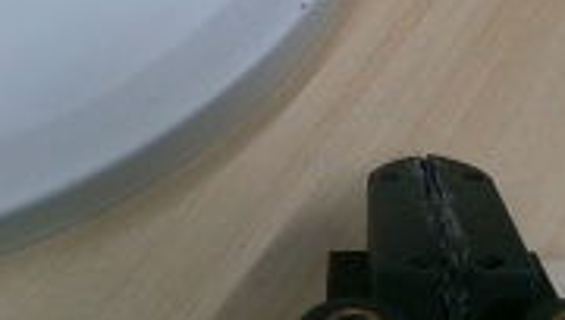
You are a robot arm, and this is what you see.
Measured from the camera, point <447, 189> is 0.090 meters away.
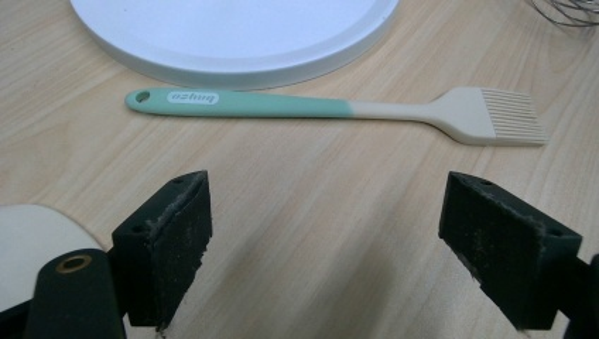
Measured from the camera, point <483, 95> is 0.153 meters away.
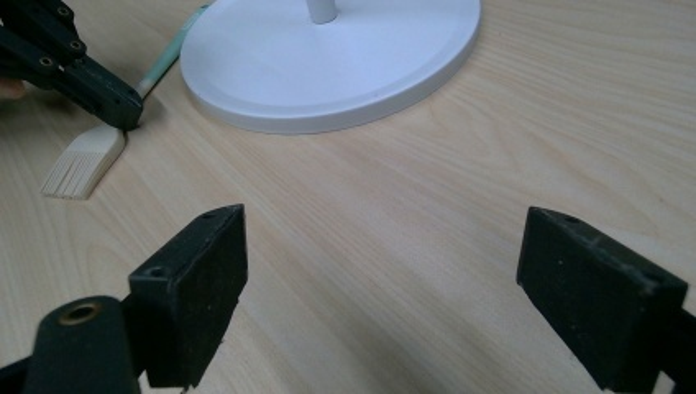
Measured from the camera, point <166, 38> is 0.289 meters away.
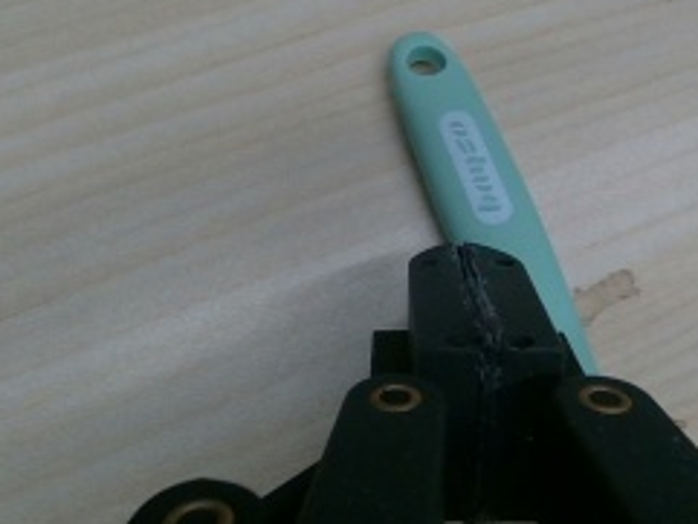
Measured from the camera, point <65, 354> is 0.116 meters away.
